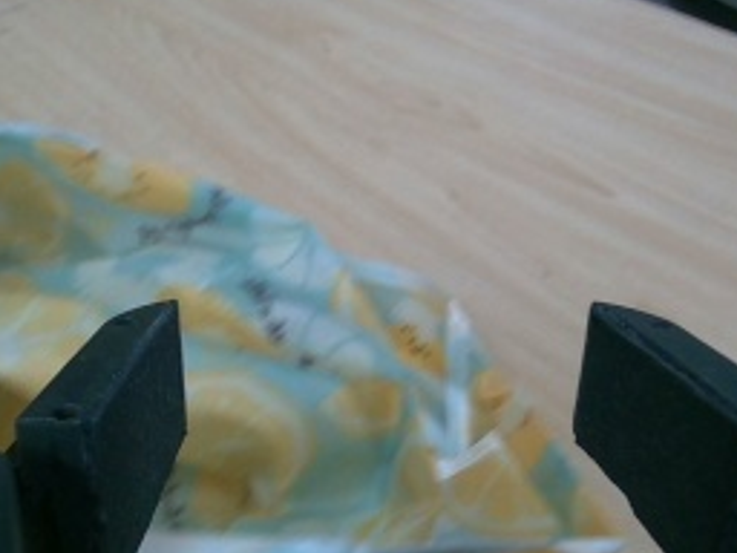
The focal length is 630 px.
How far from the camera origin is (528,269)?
0.835 ft

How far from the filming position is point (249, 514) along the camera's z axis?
15.4 centimetres

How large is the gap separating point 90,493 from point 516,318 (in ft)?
0.635

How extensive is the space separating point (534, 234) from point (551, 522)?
0.131 meters

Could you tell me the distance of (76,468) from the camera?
0.064m

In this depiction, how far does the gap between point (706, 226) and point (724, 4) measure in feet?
5.487

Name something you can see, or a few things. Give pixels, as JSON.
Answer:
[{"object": "crumpled cloth", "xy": [243, 427]}]

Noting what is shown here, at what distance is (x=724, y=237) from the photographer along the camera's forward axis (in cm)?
27.6

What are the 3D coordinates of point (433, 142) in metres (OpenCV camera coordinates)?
(0.030, -0.063, 0.303)

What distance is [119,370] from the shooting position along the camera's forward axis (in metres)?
0.076

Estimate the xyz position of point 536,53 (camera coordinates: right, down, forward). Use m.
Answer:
(0.094, -0.125, 0.362)

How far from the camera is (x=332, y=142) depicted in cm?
29.8

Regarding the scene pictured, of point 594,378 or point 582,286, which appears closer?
point 594,378

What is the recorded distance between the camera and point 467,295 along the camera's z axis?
0.244 meters

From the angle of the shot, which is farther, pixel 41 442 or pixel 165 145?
pixel 165 145

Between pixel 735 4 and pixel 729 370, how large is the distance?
178.2 centimetres

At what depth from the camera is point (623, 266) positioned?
0.260 meters

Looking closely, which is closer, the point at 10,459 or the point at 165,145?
the point at 10,459
